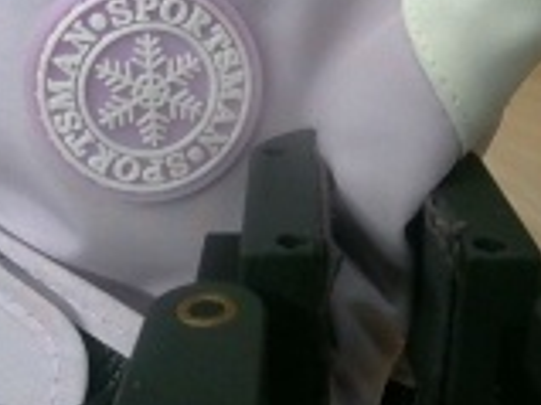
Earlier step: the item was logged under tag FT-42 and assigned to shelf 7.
From where this photo was taken, how far away is the spot at pixel [15, 117] (cm)? Tell me briefly. Roughly 9.2cm.
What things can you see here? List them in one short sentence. I can see pale lilac fabric with a round snowflake badge, dark gripper parts, a pale green piece with stitching, and a bit of light brown surface.
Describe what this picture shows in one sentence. A close-up of dark gripper jaws against pale lilac fabric that has a round badge with a snowflake and the word SPORTSMAN on it.
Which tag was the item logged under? FT-42
Length of the straight line joining the spot at pixel [457, 11] and the snowflake badge at pixel [148, 90] (cm)? Tell me briefly. Somewhere around 3.8cm.
How far away does the spot at pixel [430, 294] sit from the point where this was shot (cm)? Tell me briefly. It's about 8.7cm away.
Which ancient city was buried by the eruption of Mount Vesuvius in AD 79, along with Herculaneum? Pompeii
What's the depth of the snowflake badge at pixel [148, 90] in this frame (cm)? Tell me briefly. I'd say 9.0cm.
